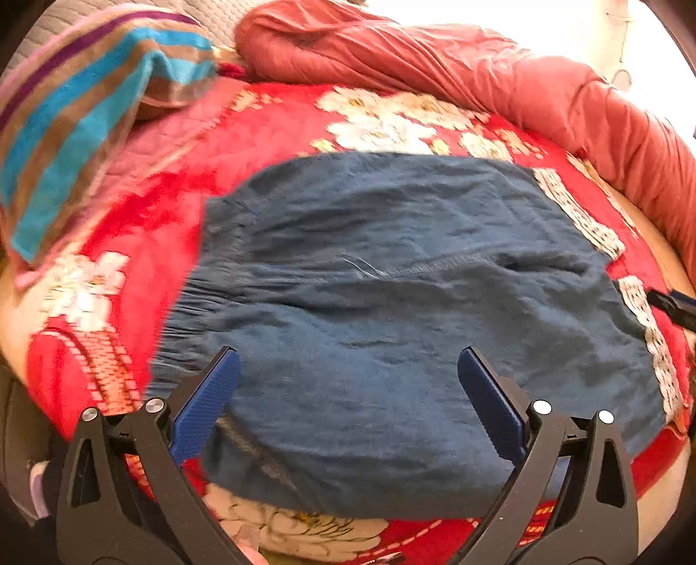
Of the two, pixel (470, 388) and pixel (347, 315), which is closest to the camera?
pixel (470, 388)
Guess how far pixel (325, 204) is from the lens. Give it in cm. Roughly is fine.
21
Give the depth of pixel (260, 459) relative to the camera. Give it in cm. Roughly is fine.
10
Measured from the camera, is pixel (316, 298) farther than pixel (220, 323)? Write 1 for yes and 0 for no.
1
What distance is pixel (278, 428) from the camera at in cm? Roughly is fine.
10
Estimate, in the real 3D scene, the distance from pixel (278, 428) to pixel (325, 204). Give it in cm. Roughly is fine.
16
